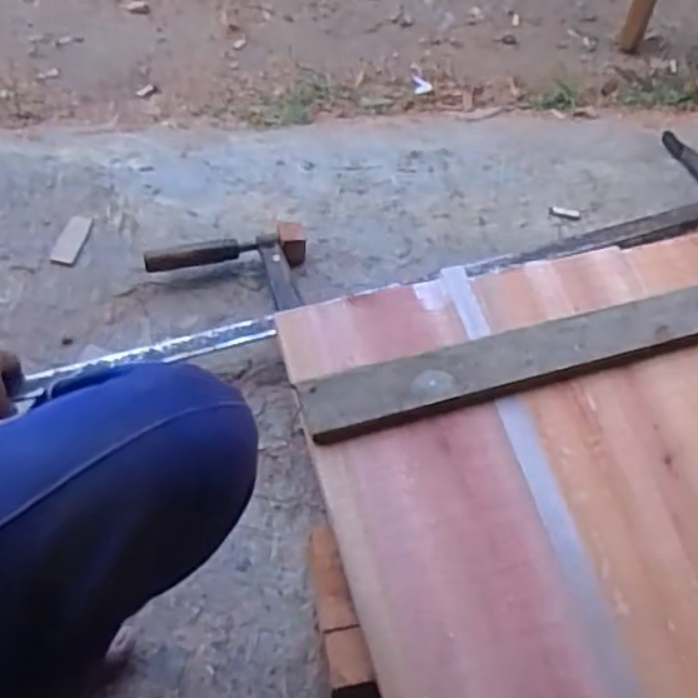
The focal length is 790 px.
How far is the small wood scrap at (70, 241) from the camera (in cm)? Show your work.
Edges: (83, 216), (59, 264)
True span: about 6.9 cm
Span in pixels = sqrt((83 - 59)^2 + (264 - 216)^2) = 54 px
Distance = focal length * true span / span in pixels = 790 * 6.9 / 54 = 100.9 cm
